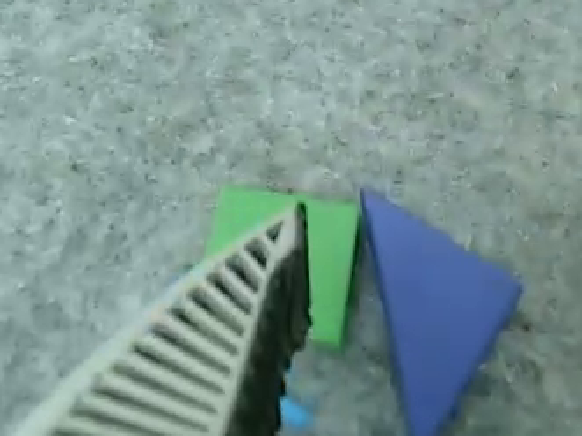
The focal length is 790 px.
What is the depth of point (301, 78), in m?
0.230
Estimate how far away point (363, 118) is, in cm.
22.7
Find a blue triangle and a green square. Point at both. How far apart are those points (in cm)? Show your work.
Blue triangle: pixel (447, 299), depth ≈ 19.2 cm
Green square: pixel (243, 208), depth ≈ 19.3 cm
Gap in the image plane ≈ 5.4 cm
Depth gap = 19.3 − 19.2 = 0.1 cm
Total distance = √(gap in the image plane² + depth gap²) = √(5.4² + 0.1²) = 5.4 cm
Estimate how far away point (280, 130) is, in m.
0.220
